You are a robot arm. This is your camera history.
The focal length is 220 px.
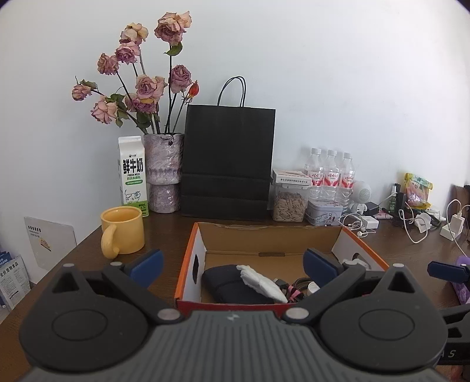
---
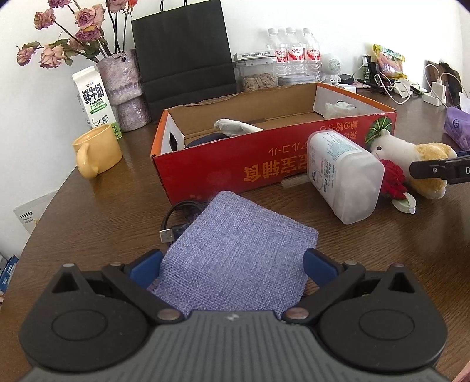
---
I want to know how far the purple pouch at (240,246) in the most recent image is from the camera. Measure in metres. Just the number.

0.15

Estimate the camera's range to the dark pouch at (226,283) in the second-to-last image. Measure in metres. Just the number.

0.30

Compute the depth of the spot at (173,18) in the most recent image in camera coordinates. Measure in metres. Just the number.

0.43

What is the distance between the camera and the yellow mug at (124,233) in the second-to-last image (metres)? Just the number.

0.40

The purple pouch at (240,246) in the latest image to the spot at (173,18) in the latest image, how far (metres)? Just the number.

0.61

